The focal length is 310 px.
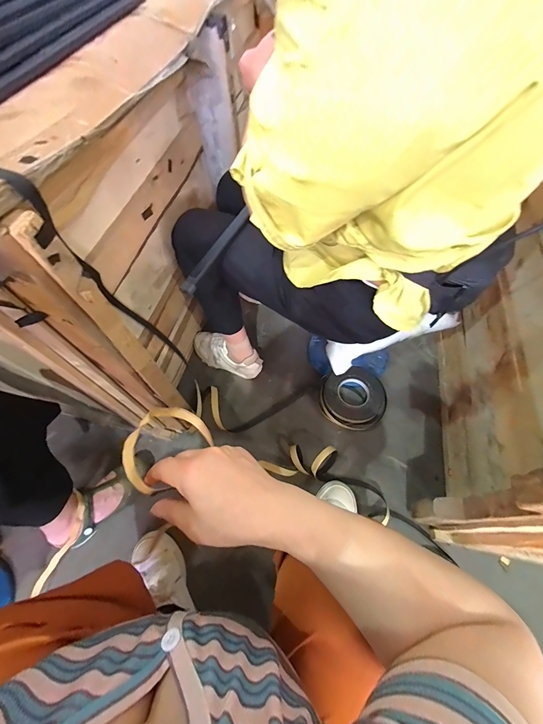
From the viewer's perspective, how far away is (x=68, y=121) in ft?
1.154

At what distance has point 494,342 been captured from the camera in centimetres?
62.4

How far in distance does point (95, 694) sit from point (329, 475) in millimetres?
592

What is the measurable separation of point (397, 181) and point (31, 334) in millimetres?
469

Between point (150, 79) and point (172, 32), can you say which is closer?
point (150, 79)

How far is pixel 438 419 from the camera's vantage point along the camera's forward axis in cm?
79.2

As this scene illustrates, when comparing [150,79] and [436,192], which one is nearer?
[436,192]

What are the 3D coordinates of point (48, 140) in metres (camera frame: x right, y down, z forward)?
(-0.238, -0.237, 0.328)

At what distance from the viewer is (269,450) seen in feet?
2.520

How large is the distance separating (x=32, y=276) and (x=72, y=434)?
2.134 ft

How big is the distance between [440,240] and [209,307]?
489 mm

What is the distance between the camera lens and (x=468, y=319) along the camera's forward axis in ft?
2.487

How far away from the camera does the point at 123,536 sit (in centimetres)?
69.6

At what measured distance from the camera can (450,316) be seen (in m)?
0.617

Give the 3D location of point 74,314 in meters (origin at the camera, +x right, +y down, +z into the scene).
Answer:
(-0.239, -0.058, 0.372)

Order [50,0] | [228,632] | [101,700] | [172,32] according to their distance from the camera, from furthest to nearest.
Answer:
[172,32], [50,0], [228,632], [101,700]

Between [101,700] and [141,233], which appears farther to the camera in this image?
[141,233]

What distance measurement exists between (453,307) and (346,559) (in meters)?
0.393

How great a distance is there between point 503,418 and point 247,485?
20.44 inches

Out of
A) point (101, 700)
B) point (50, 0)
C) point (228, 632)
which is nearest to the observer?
point (101, 700)

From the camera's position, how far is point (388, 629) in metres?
0.220

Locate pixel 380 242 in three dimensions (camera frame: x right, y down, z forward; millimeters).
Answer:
(113, -124, 318)

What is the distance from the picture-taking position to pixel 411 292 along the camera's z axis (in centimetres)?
41.8
